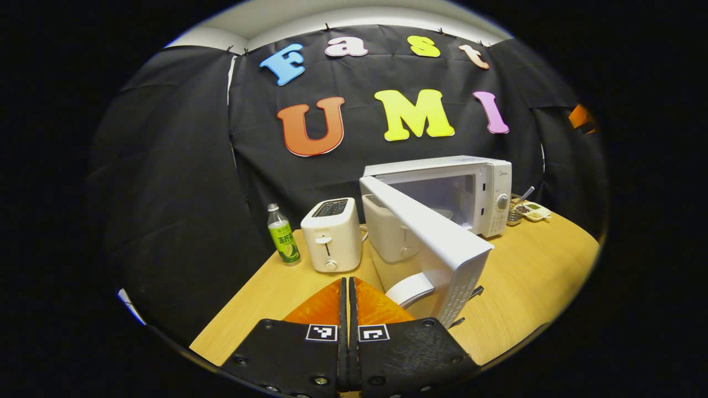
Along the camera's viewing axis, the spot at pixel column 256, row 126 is 25.9 inches out.
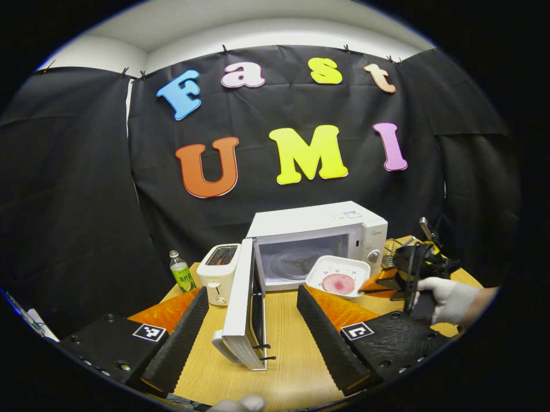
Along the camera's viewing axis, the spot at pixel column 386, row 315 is 2.9 inches out.
